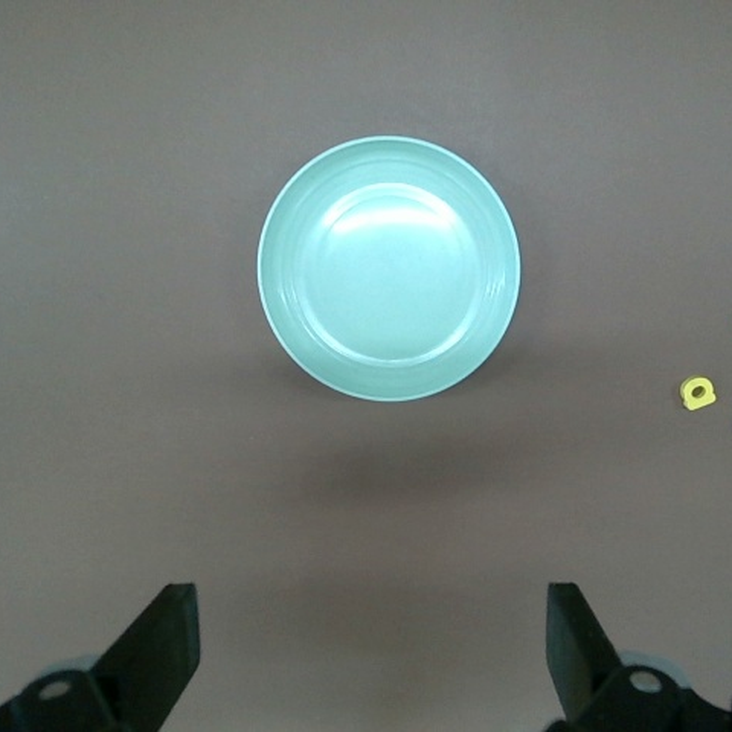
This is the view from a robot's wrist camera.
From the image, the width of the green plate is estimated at 19.7 cm.
